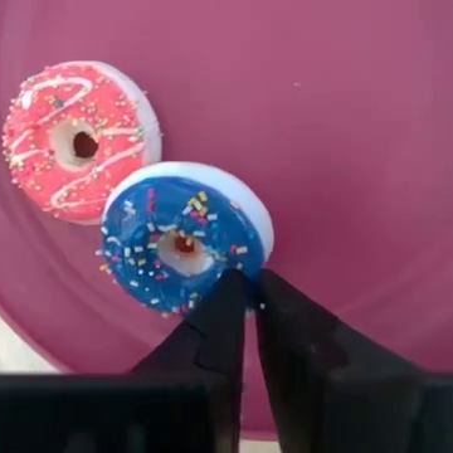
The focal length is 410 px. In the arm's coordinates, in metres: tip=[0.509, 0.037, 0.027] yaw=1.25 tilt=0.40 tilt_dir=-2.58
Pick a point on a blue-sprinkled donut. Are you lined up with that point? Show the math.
Blue-sprinkled donut: pixel (186, 228)
Spot straight below the gripper: (263, 276)
Offset right in the image ≈ -0.015 m
Offset up in the image ≈ 0.018 m
Image right, in the arm's axes = (cos(yaw), sin(yaw)) = (cos(1.25), sin(1.25)) = (0.315, 0.949)
Image up, in the arm's axes = (-sin(yaw), cos(yaw)) = (-0.949, 0.315)
Move = offset right × image right + offset up × image up = -0.015 × (0.315, 0.949) + 0.018 × (-0.949, 0.315) = (-0.022, -0.009) m
New position = tip + move = (0.509, 0.037) + (-0.022, -0.009) = (0.487, 0.028) m
Length of the move = √((-0.022)² + (-0.009)²) = 0.024 m
Lined up (within 0.02 m)? 0.024 ≥ 0.02, so no
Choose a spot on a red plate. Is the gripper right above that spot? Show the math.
Red plate: pixel (404, 115)
Spot straight below the gripper: (263, 276)
Offset right in the image ≈ 0.040 m
Offset up in the image ≈ 0.049 m
Image right, in the arm's axes = (cos(yaw), sin(yaw)) = (cos(1.25), sin(1.25)) = (0.315, 0.949)
Image up, in the arm's axes = (-sin(yaw), cos(yaw)) = (-0.949, 0.315)
Move = offset right × image right + offset up × image up = 0.040 × (0.315, 0.949) + 0.049 × (-0.949, 0.315) = (-0.034, 0.053) m
New position = tip + move = (0.509, 0.037) + (-0.034, 0.053) = (0.475, 0.090) m
Length of the move = √((-0.034)² + 0.053²) = 0.063 m
Lined up (within 0.02 m)? 0.063 ≥ 0.02, so no
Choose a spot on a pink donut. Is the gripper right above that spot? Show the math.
Pink donut: pixel (79, 127)
Spot straight below the gripper: (263, 276)
Offset right in the image ≈ -0.053 m
Offset up in the image ≈ 0.047 m
Image right, in the arm's axes = (cos(yaw), sin(yaw)) = (cos(1.25), sin(1.25)) = (0.315, 0.949)
Image up, in the arm's axes = (-sin(yaw), cos(yaw)) = (-0.949, 0.315)
Move = offset right × image right + offset up × image up = -0.053 × (0.315, 0.949) + 0.047 × (-0.949, 0.315) = (-0.061, -0.035) m
New position = tip + move = (0.509, 0.037) + (-0.061, -0.035) = (0.448, 0.002) m
Length of the move = √((-0.061)² + (-0.035)²) = 0.070 m
Lined up (within 0.02 m)? 0.070 ≥ 0.02, so no
